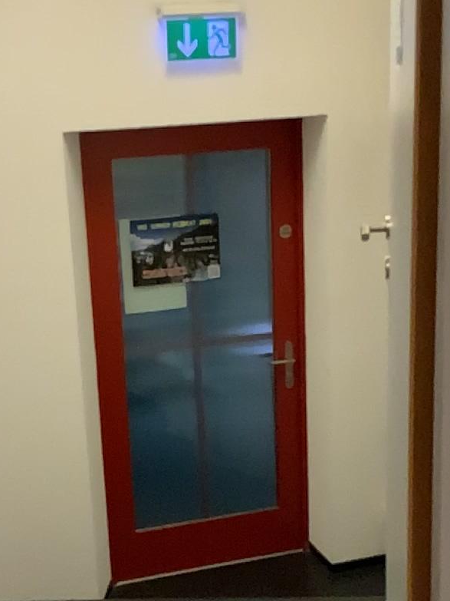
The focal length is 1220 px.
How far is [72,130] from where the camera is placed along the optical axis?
4.84 m

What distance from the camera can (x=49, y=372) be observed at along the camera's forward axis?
4.92 meters

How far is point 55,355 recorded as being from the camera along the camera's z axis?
193 inches

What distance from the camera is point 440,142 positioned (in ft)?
5.65

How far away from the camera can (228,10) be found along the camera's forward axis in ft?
16.4
